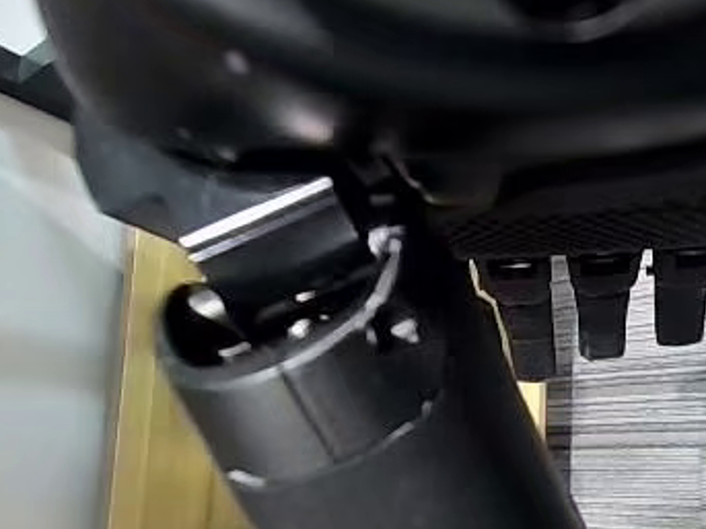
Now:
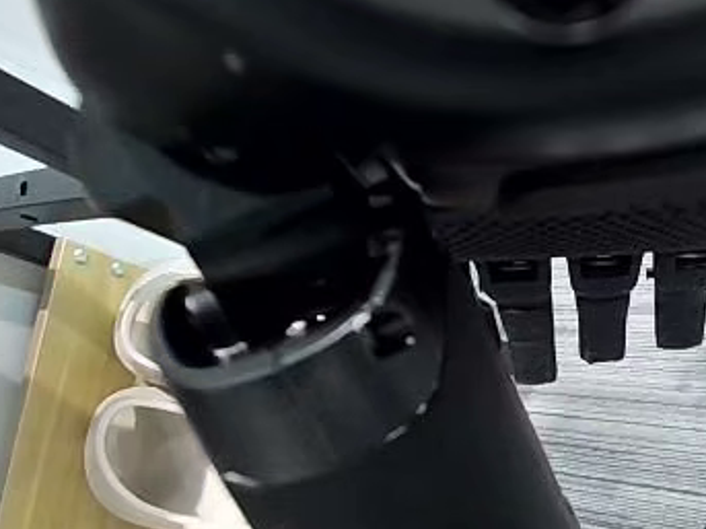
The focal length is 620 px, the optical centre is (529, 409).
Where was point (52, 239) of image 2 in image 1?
hidden
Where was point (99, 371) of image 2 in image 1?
hidden
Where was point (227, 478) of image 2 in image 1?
on the gripper
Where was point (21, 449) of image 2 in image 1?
[132, 318]
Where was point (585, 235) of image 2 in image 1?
on the gripper
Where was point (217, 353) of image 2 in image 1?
on the gripper
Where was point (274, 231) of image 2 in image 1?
on the gripper
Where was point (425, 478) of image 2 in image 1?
on the gripper
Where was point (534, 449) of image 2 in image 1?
on the gripper
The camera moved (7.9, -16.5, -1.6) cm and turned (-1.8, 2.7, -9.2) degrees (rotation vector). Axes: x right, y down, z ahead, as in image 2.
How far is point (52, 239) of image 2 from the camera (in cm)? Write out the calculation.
Same point in image 1: hidden, so can't triangulate
Depth by eye ≈ 50.5 cm
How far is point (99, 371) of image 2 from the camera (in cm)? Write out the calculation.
Same point in image 1: hidden, so can't triangulate
Depth by eye ≈ 51.6 cm
